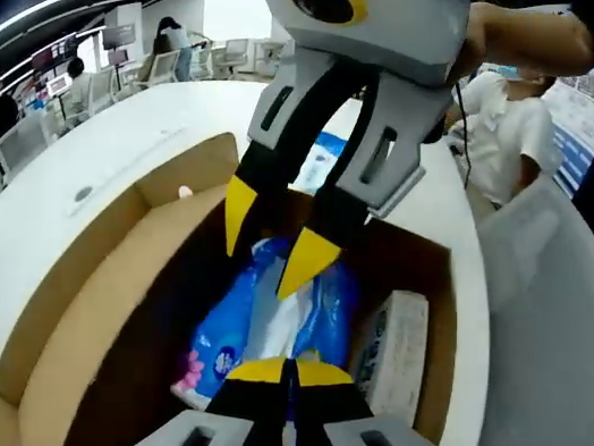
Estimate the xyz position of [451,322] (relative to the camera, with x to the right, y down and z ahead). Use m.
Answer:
(0.086, 0.053, 0.104)

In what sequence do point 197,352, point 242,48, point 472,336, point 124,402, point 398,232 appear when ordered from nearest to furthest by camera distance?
point 124,402 → point 197,352 → point 398,232 → point 472,336 → point 242,48

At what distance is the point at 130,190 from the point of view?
0.721 feet

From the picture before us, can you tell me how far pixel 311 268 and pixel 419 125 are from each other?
8.0 centimetres

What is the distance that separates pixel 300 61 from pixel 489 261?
342 millimetres

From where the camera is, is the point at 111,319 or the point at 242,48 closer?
the point at 111,319

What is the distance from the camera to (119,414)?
70 mm

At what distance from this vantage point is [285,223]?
17.1cm

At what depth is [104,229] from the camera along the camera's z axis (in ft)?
0.622

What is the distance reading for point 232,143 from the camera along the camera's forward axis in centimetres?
16.5

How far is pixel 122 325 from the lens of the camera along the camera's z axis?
82 millimetres

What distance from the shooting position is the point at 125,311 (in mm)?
89

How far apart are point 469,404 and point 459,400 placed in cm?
1.5

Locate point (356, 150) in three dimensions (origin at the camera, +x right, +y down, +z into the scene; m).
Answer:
(0.025, -0.031, 0.097)

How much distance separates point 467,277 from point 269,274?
0.238 m

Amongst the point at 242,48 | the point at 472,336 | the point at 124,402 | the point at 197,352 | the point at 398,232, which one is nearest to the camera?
the point at 124,402

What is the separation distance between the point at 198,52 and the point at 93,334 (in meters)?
3.710

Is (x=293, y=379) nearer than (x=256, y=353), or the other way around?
(x=293, y=379)

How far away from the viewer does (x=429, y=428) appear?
0.069 m

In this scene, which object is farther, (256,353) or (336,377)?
(256,353)

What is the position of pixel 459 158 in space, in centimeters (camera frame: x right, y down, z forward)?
(77.4, -32.8, 93.1)

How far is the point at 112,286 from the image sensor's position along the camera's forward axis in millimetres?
123

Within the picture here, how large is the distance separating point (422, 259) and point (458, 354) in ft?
0.398
